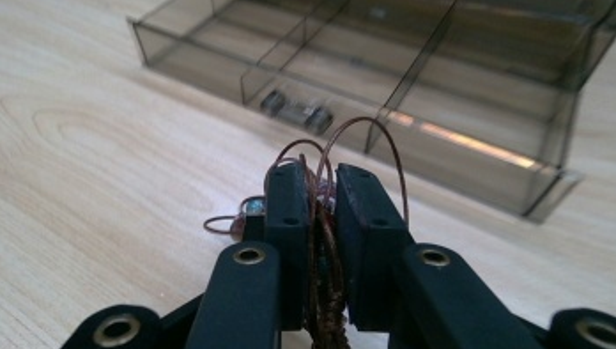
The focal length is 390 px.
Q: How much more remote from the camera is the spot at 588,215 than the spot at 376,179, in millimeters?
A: Around 70 mm, I think.
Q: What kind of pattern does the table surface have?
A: It has a pale wood-grain pattern.
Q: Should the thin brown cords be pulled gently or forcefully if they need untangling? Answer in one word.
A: Gently
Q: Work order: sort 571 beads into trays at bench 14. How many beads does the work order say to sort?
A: The work order says to sort 571 beads.
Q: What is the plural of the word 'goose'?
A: The plural of 'goose' is 'geese'.
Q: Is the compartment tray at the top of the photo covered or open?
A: The tray is open at the top.
